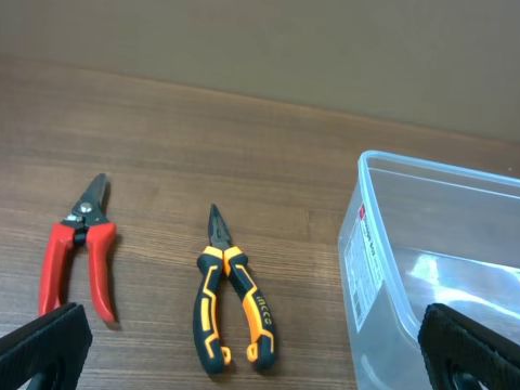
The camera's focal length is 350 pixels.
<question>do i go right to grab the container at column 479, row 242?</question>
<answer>yes</answer>
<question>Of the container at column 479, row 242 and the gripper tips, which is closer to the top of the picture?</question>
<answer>the container at column 479, row 242</answer>
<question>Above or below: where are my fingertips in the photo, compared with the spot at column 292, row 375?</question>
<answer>above</answer>
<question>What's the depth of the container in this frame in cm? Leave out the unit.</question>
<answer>34.9</answer>
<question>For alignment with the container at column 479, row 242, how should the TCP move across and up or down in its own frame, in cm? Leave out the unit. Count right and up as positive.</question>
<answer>[22.2, -12.3]</answer>
